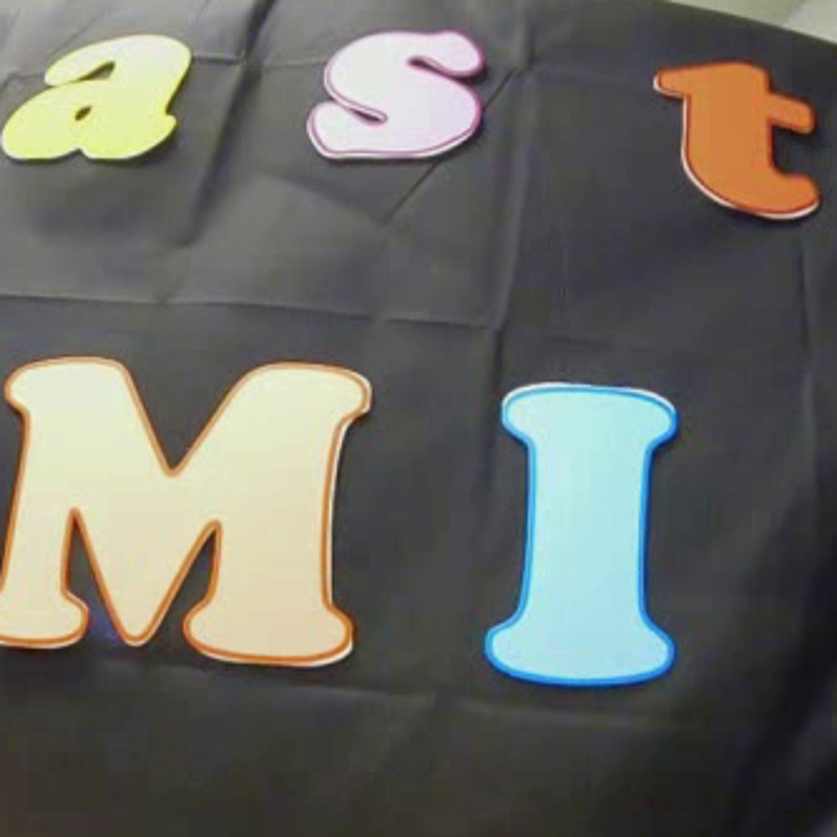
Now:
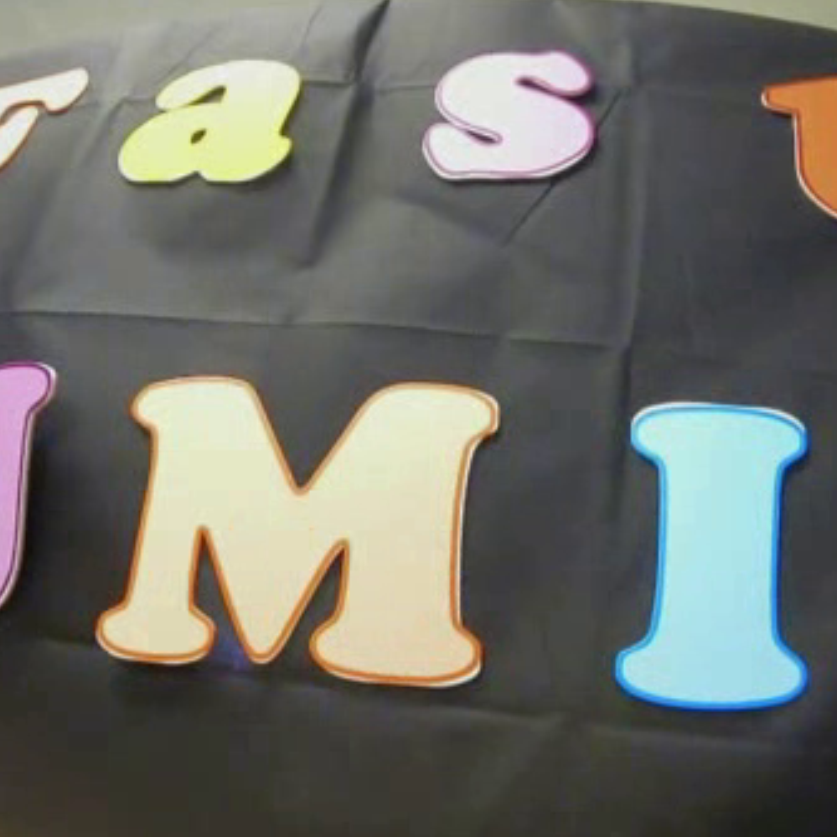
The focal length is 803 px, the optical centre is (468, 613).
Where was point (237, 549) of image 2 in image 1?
[109, 531]
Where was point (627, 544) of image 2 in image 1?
[497, 524]
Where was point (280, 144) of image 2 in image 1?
[165, 122]
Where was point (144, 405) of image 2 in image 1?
[17, 387]
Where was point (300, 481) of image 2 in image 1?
[172, 462]
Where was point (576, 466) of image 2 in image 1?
[448, 446]
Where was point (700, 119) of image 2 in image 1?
[589, 101]
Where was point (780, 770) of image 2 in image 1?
[650, 745]
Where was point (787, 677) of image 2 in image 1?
[655, 653]
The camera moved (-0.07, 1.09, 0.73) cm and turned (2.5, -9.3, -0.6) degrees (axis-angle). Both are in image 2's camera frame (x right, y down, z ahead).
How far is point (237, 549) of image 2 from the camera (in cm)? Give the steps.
Match in image 1: (109, 531)
Lens distortion: too large to triangulate
Depth by eye ≈ 73.9 cm
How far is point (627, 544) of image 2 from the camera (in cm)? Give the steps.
Match in image 1: (497, 524)
Lens distortion: too large to triangulate
Depth by eye ≈ 72.7 cm
